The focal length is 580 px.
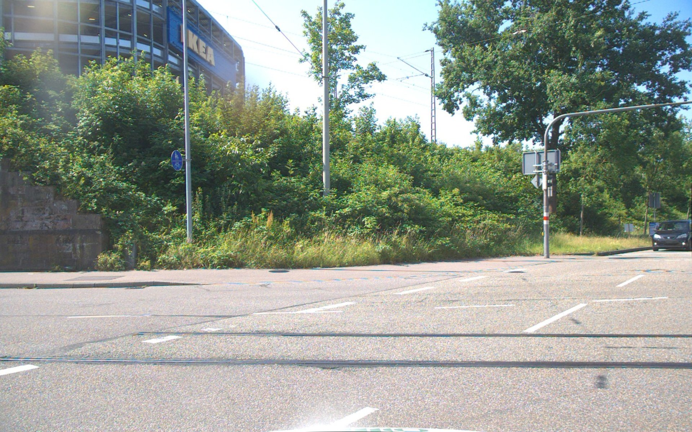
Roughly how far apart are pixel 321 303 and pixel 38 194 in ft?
39.1

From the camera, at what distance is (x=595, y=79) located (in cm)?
3712

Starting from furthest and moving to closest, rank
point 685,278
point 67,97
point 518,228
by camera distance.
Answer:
point 518,228, point 67,97, point 685,278

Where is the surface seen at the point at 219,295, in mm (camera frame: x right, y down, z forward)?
(-2833, 1693, 12480)

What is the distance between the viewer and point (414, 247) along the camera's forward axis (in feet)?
67.3

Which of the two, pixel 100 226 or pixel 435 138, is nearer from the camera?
pixel 100 226

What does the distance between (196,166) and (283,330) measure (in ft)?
46.4

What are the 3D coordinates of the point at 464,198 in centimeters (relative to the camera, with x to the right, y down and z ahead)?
(549, -66, 2824)

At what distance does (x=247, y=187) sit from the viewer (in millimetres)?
20432

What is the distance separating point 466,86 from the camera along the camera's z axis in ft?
135

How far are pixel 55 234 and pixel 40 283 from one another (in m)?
3.29

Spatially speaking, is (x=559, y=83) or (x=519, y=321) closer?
(x=519, y=321)

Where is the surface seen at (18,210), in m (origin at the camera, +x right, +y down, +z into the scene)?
(-10.38, -0.06, 18.13)

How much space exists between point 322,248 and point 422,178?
1272 cm

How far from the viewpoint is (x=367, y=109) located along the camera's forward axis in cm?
3531

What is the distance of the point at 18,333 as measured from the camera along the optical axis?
8.26m

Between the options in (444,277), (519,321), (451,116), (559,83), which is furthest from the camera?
(451,116)

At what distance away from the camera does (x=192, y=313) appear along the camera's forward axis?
975 centimetres

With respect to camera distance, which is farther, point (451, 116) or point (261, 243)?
point (451, 116)

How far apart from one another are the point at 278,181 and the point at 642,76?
25846 mm

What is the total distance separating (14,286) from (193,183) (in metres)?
7.19

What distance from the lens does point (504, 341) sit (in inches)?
277

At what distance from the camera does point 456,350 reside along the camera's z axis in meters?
6.60
